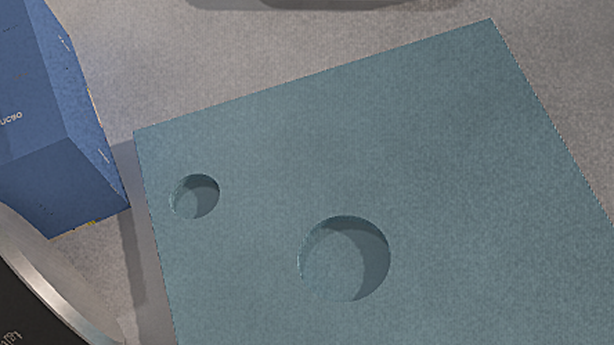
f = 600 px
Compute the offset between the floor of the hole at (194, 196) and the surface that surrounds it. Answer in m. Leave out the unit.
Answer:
0.006
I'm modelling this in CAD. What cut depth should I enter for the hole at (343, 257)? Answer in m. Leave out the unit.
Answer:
0.006
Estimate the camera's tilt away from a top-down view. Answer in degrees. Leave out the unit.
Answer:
31
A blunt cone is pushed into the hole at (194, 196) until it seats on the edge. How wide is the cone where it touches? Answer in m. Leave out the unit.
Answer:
0.025
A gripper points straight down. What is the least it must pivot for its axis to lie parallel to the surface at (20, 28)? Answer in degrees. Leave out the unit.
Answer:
90
